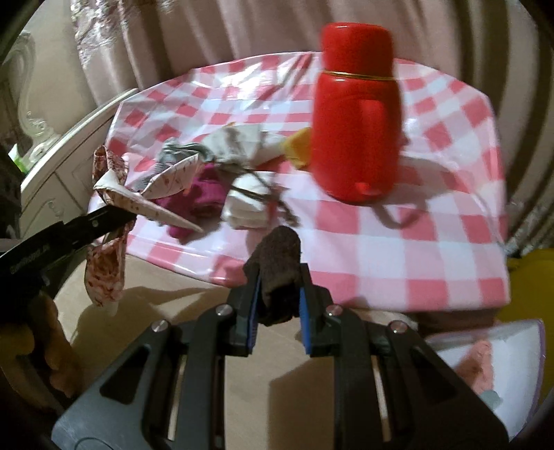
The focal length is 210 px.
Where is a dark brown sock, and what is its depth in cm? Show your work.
Pixel: (277, 263)
Opposite edges: (246, 277), (302, 274)
Size in the image = sqrt((302 - 246)^2 + (277 - 274)^2) = 56 px
Physical size: about 2.8 cm
Depth = focal length * physical size / size in the image = 210 * 2.8 / 56 = 10.5 cm
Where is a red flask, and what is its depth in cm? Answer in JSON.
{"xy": [357, 114], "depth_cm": 19.2}
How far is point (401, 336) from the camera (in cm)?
5.9
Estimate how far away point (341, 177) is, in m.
0.255
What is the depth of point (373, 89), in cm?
17.4
